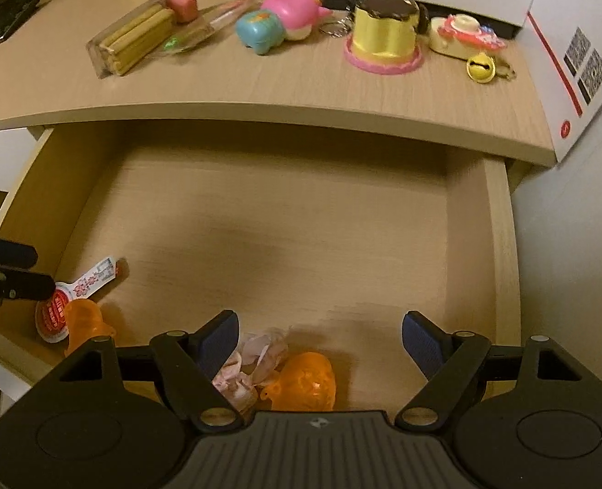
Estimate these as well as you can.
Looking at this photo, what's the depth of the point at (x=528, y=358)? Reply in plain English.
The z-distance from the camera to the point at (x=528, y=358) is 6.7 cm.
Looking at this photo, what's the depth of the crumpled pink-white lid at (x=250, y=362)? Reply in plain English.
The z-distance from the camera to the crumpled pink-white lid at (x=250, y=362) is 21.6 cm.
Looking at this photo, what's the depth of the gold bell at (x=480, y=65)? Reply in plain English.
The z-distance from the camera to the gold bell at (x=480, y=65) is 18.3 cm.
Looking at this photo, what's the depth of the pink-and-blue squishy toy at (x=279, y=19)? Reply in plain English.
The z-distance from the camera to the pink-and-blue squishy toy at (x=279, y=19) is 19.3 cm.
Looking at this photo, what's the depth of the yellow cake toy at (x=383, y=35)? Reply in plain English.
The z-distance from the camera to the yellow cake toy at (x=383, y=35) is 17.7 cm.
